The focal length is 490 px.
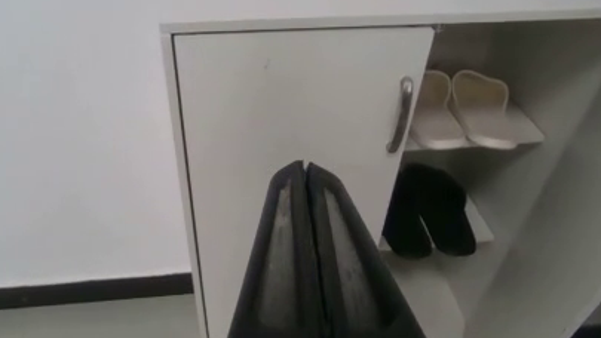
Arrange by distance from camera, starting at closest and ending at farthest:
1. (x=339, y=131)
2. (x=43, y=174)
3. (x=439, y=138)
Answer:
(x=339, y=131) < (x=439, y=138) < (x=43, y=174)

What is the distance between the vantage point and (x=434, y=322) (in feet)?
3.21

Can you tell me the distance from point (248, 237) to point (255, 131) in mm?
166

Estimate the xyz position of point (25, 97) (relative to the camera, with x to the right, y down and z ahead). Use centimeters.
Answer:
(-44.0, -11.6, 75.8)

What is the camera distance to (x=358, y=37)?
0.47 meters

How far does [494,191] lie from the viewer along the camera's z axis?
2.830 feet

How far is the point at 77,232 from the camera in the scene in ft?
3.14

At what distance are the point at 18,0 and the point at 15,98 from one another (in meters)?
0.16

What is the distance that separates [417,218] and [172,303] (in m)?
0.60

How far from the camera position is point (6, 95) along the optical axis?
0.75 meters

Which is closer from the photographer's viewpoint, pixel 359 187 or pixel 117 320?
pixel 359 187

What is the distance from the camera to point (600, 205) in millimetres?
634

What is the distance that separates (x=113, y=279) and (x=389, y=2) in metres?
0.86

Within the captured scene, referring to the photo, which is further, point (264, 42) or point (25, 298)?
point (25, 298)

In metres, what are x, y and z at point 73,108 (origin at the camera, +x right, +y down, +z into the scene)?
(-0.374, -0.099, 0.784)

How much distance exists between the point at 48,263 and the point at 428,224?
0.78 m

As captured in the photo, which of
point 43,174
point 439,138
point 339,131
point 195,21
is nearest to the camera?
point 195,21

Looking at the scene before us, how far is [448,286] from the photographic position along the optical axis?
3.429ft

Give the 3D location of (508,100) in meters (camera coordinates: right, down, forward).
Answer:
(0.328, -0.108, 0.806)

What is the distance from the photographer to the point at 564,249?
0.70 meters

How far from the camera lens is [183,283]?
1.10 metres

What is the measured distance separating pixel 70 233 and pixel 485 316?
824mm

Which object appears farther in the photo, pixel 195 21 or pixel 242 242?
pixel 242 242
